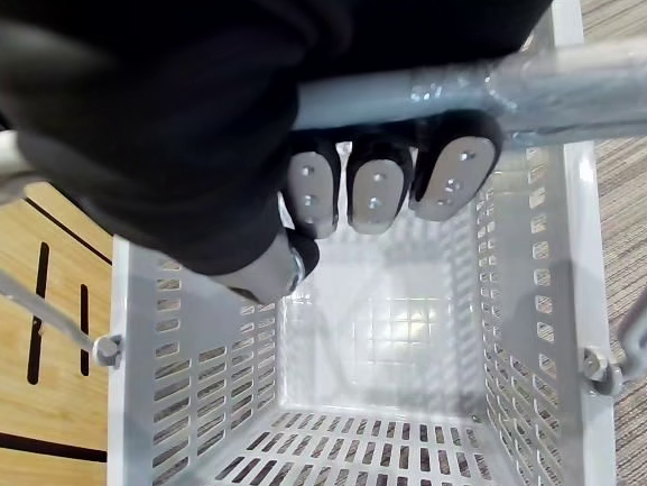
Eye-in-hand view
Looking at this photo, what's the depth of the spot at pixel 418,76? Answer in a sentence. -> The z-distance from the camera to the spot at pixel 418,76 is 6.9 centimetres.
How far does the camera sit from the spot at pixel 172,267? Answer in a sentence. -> As far as I can tell, the spot at pixel 172,267 is 23.1 centimetres from the camera.
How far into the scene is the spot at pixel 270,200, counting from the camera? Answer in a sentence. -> The spot at pixel 270,200 has a depth from the camera of 7.4 centimetres.
